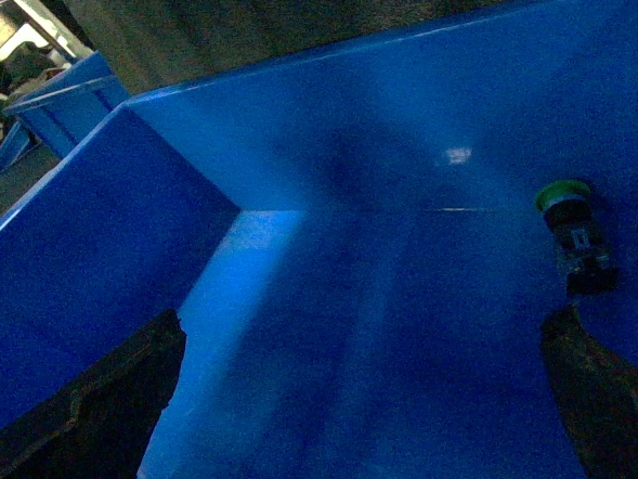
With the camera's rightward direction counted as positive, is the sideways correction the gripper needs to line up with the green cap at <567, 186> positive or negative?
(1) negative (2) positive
2
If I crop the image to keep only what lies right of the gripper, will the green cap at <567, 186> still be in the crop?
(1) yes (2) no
1
